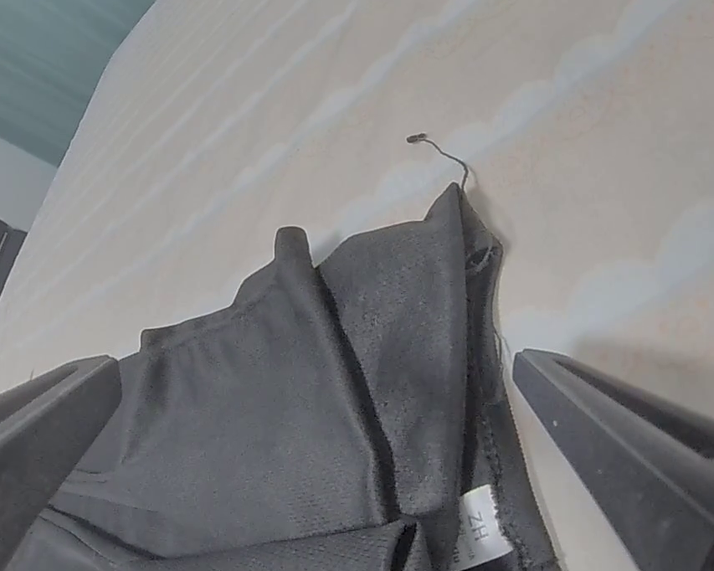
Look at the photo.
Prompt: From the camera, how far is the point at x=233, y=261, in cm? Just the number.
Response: 24.7

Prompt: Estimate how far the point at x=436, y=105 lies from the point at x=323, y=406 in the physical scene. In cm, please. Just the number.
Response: 13.0

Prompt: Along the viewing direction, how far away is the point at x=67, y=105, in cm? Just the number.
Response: 188.1

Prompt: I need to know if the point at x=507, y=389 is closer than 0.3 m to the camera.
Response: Yes.

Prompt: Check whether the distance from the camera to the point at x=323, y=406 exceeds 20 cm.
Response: No.

